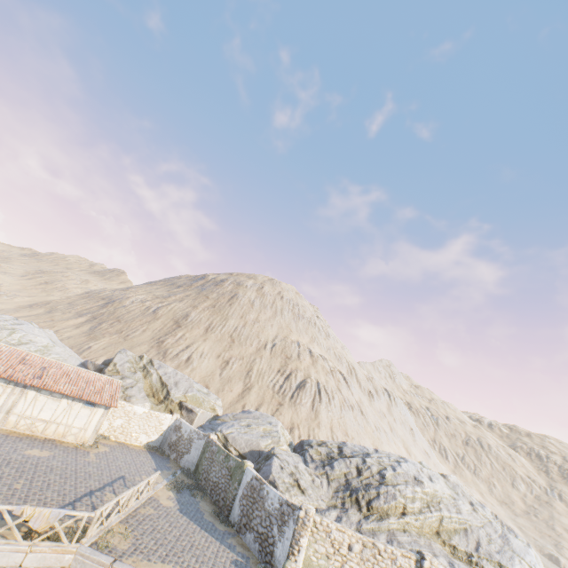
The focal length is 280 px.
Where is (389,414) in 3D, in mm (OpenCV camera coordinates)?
(27773, 34336, 75000)

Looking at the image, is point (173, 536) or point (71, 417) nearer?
point (173, 536)

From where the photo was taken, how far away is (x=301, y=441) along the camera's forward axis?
89.5 feet

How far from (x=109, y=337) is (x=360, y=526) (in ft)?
184

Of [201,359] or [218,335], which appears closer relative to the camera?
[201,359]

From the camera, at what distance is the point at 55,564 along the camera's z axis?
10.0 meters

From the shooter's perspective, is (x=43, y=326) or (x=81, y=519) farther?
(x=43, y=326)

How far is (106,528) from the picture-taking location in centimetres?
1220

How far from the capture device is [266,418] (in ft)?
101

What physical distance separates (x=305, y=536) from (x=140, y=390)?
74.0 feet

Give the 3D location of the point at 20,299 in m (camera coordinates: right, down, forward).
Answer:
(-67.47, 3.98, 72.81)

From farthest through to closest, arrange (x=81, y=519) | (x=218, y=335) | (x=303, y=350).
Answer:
(x=303, y=350) > (x=218, y=335) > (x=81, y=519)

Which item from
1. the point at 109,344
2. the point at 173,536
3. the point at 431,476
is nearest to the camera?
the point at 173,536

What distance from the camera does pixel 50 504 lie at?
12.7m

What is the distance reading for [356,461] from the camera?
23406 mm

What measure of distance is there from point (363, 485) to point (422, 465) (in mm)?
8770

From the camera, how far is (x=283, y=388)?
176 ft

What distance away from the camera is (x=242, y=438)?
24.6 m

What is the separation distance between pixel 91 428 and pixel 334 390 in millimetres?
46591

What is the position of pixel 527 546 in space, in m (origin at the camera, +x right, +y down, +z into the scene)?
(16.42, 17.68, 19.14)

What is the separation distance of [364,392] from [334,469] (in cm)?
5794

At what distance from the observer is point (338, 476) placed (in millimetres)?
21656

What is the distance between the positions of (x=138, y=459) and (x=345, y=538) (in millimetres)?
16705
